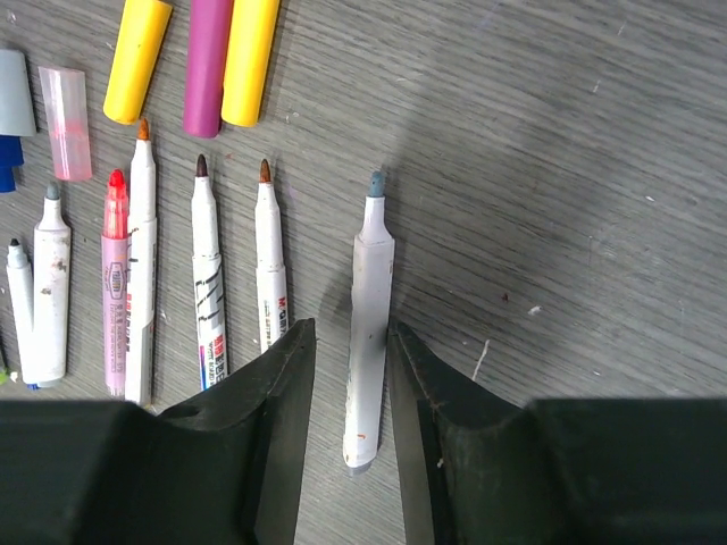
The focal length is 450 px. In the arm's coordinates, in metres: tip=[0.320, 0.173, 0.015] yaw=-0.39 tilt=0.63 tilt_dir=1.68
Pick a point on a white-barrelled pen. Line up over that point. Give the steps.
White-barrelled pen: pixel (372, 243)
Spot straight below the gripper: (350, 331)
Offset right in the picture ≈ 0.008 m
Offset up in the picture ≈ 0.033 m
Picture right, in the arm's axes = (cos(yaw), sin(yaw)) = (cos(-0.39), sin(-0.39)) = (0.925, -0.380)
Picture up, in the arm's axes = (-sin(yaw), cos(yaw)) = (0.380, 0.925)
Move = offset right × picture right + offset up × picture up = 0.008 × (0.925, -0.380) + 0.033 × (0.380, 0.925) = (0.020, 0.027) m
New position = tip + move = (0.320, 0.173) + (0.020, 0.027) = (0.340, 0.200) m
Distance to move = √(0.020² + 0.027²) = 0.034 m
Lined up already (within 0.02 m)? 0.034 ≥ 0.02, so no
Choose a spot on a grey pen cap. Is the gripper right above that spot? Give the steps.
Grey pen cap: pixel (18, 116)
Spot straight below the gripper: (350, 331)
Offset right in the picture ≈ -0.135 m
Offset up in the picture ≈ 0.070 m
Picture right, in the arm's axes = (cos(yaw), sin(yaw)) = (cos(-0.39), sin(-0.39)) = (0.925, -0.380)
Picture up, in the arm's axes = (-sin(yaw), cos(yaw)) = (0.380, 0.925)
Move = offset right × picture right + offset up × picture up = -0.135 × (0.925, -0.380) + 0.070 × (0.380, 0.925) = (-0.098, 0.116) m
New position = tip + move = (0.320, 0.173) + (-0.098, 0.116) = (0.222, 0.289) m
Distance to move = √((-0.098)² + 0.116²) = 0.152 m
Lined up (within 0.02 m)? 0.152 ≥ 0.02, so no
